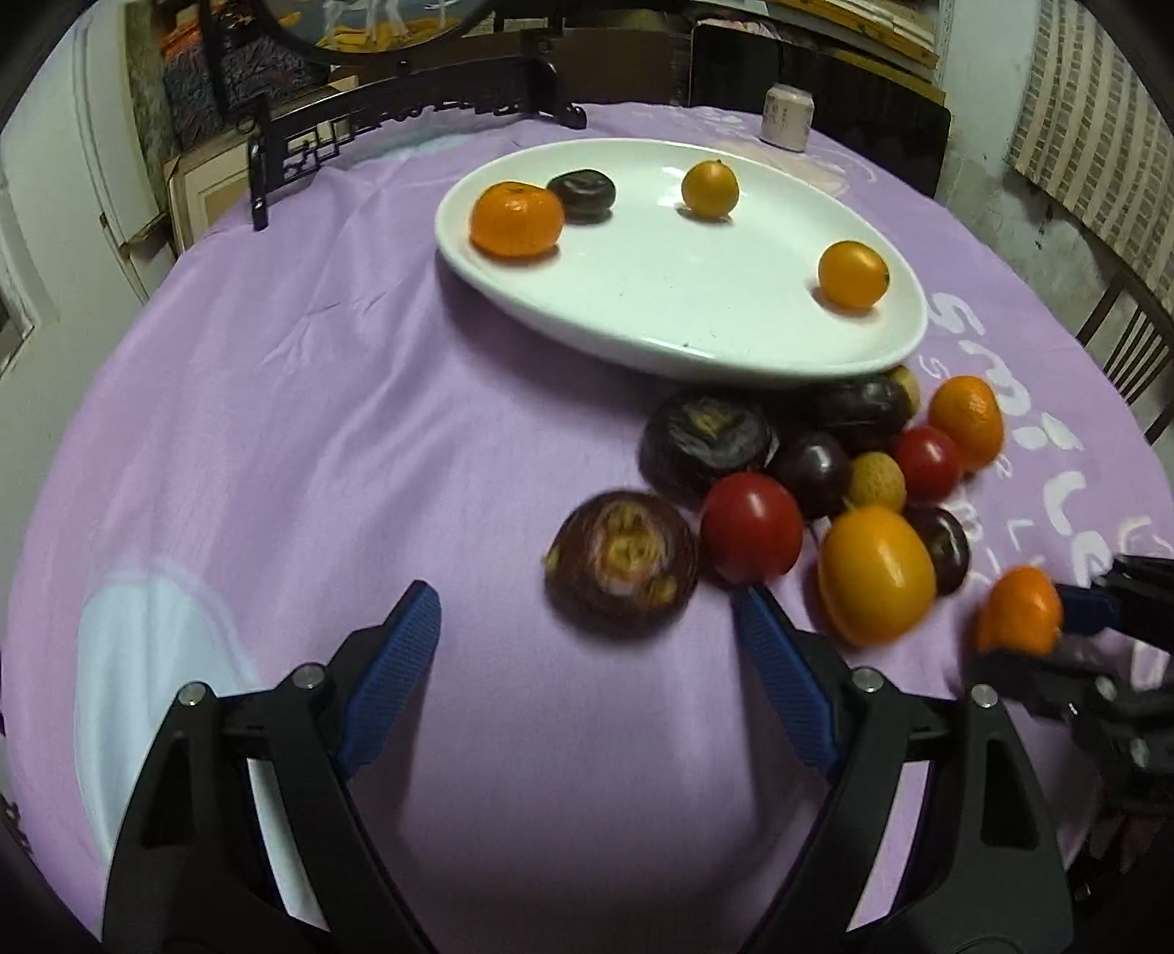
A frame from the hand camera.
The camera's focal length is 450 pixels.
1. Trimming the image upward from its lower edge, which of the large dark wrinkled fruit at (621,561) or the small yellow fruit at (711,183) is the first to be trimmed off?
the large dark wrinkled fruit
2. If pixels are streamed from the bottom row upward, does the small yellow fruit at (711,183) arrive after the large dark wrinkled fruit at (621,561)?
yes
